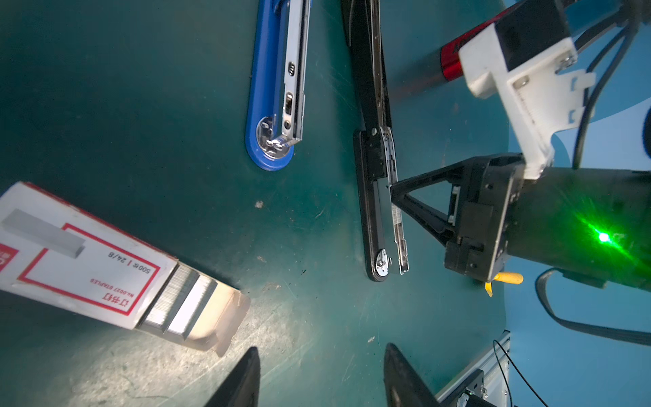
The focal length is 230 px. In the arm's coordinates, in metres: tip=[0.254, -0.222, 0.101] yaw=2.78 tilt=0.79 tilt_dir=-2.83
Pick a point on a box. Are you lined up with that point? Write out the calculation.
Box: at (80, 253)
Where the gripper would land if lowered vertically: (245, 297)
Gap right in the picture ≈ -0.079 m
Gap up in the picture ≈ 0.036 m
Picture right, in the arm's axes = (cos(yaw), sin(yaw)) = (cos(2.78), sin(2.78)) = (-0.935, 0.354)
Picture up, in the arm's axes = (-sin(yaw), cos(yaw)) = (-0.354, -0.935)
Move = gap right * picture right + gap up * picture up = -0.079 * (-0.935, 0.354) + 0.036 * (-0.354, -0.935) = (0.061, -0.062) m
Target = tip + move = (0.254, -0.222) + (0.061, -0.062) = (0.315, -0.284) m
Distance to move = sqrt(0.061^2 + (-0.062)^2) = 0.087 m
Lined up (within 0.02 m)? 0.087 >= 0.02, so no
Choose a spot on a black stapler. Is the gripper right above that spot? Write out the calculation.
Black stapler: at (368, 197)
Where the gripper would land if lowered vertically: (245, 297)
Gap right in the picture ≈ 0.127 m
Gap up in the picture ≈ 0.071 m
Picture right, in the arm's axes = (cos(yaw), sin(yaw)) = (cos(2.78), sin(2.78)) = (-0.935, 0.354)
Picture up, in the arm's axes = (-sin(yaw), cos(yaw)) = (-0.354, -0.935)
Move = gap right * picture right + gap up * picture up = 0.127 * (-0.935, 0.354) + 0.071 * (-0.354, -0.935) = (-0.144, -0.021) m
Target = tip + move = (0.254, -0.222) + (-0.144, -0.021) = (0.110, -0.243) m
Distance to move = sqrt((-0.144)^2 + (-0.021)^2) = 0.146 m
Lined up (within 0.02 m)? 0.146 >= 0.02, so no
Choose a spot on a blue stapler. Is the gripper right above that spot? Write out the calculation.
Blue stapler: at (268, 88)
Where the gripper would land if lowered vertically: (245, 297)
Gap right in the picture ≈ 0.014 m
Gap up in the picture ≈ 0.137 m
Picture right, in the arm's axes = (cos(yaw), sin(yaw)) = (cos(2.78), sin(2.78)) = (-0.935, 0.354)
Picture up, in the arm's axes = (-sin(yaw), cos(yaw)) = (-0.354, -0.935)
Move = gap right * picture right + gap up * picture up = 0.014 * (-0.935, 0.354) + 0.137 * (-0.354, -0.935) = (-0.062, -0.123) m
Target = tip + move = (0.254, -0.222) + (-0.062, -0.123) = (0.192, -0.345) m
Distance to move = sqrt((-0.062)^2 + (-0.123)^2) = 0.138 m
Lined up (within 0.02 m)? 0.138 >= 0.02, so no
